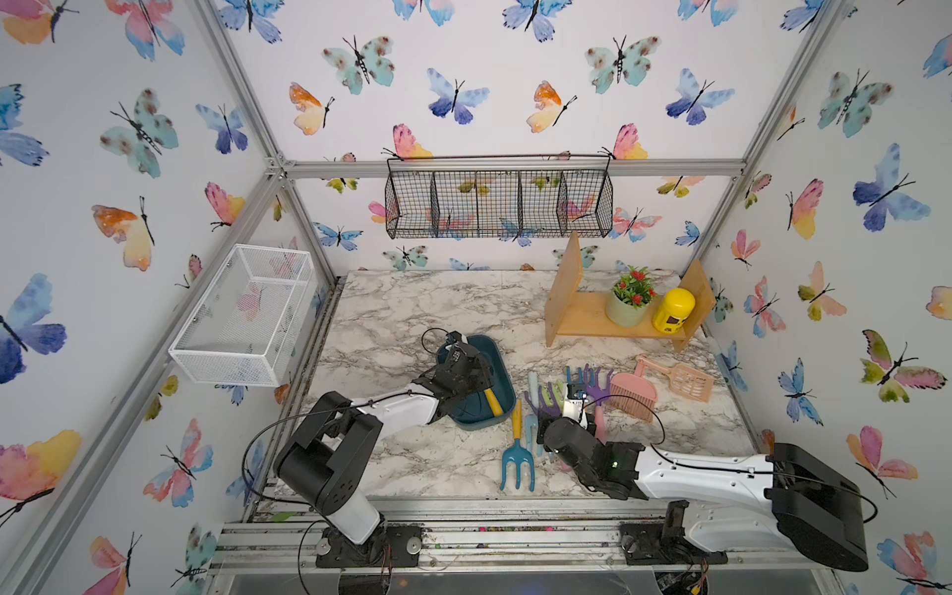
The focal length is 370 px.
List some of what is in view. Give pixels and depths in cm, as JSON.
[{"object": "yellow plastic jar", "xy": [679, 304], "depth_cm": 92.3}, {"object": "wooden shelf", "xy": [569, 312], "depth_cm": 104.7}, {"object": "potted red flower plant", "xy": [631, 296], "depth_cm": 92.1}, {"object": "pink dustpan scoop", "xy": [698, 386], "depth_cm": 98.2}]
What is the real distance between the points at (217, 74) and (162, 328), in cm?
53.8
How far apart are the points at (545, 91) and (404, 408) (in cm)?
74.9
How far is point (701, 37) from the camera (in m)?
0.767
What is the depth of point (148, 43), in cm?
62.6
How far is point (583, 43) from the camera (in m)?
0.776
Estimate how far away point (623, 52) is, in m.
0.790
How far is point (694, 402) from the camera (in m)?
0.950
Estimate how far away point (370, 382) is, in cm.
99.7
